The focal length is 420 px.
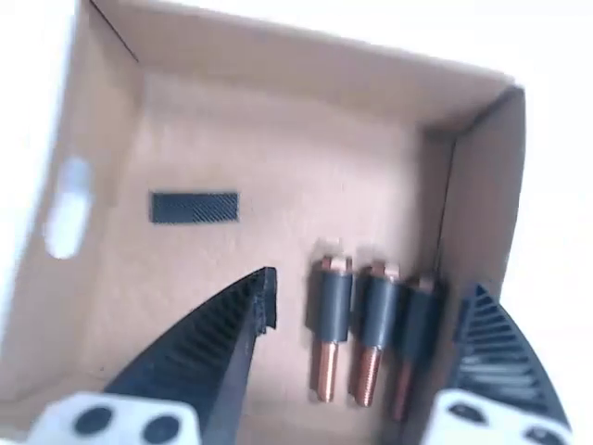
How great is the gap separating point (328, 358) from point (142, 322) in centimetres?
10.7

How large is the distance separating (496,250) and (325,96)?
12.6cm

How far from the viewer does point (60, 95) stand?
18.8 cm

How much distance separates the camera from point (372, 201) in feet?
0.810

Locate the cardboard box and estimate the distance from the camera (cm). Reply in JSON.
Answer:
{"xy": [279, 111], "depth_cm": 25.1}

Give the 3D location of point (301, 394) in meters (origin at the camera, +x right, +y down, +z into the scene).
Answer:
(-0.002, 0.096, 0.233)

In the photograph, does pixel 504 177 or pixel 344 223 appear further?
pixel 344 223

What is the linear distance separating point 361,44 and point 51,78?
0.451ft

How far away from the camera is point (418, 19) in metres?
0.187

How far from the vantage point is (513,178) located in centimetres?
18.1

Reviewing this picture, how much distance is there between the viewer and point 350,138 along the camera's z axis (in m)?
0.250

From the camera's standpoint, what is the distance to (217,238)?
0.798 feet

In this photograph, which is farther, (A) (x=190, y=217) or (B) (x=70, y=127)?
(A) (x=190, y=217)

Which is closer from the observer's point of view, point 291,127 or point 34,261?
point 34,261

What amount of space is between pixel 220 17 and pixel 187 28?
23 mm

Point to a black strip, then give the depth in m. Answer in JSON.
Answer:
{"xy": [195, 207], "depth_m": 0.244}

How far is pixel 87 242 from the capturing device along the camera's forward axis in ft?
0.741

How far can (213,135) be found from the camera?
0.817ft

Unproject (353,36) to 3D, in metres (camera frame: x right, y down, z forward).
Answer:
(0.021, -0.082, 0.184)
